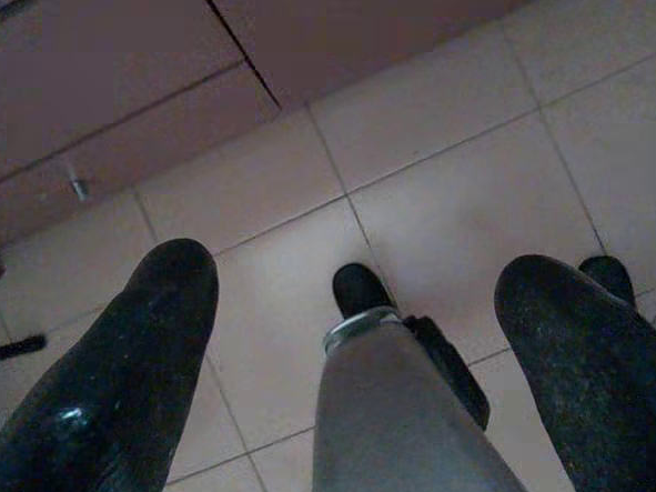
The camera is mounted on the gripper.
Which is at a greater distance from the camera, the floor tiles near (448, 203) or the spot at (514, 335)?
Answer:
The floor tiles near (448, 203) is farther.
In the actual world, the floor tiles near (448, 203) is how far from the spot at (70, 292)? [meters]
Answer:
It's about 0.57 meters.
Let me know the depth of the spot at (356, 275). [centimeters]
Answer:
About 63 centimeters from the camera.
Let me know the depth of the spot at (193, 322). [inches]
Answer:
Maybe 3 inches.
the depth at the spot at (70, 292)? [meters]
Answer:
0.67 meters from the camera.
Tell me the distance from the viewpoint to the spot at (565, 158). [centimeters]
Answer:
It's roughly 61 centimeters from the lens.
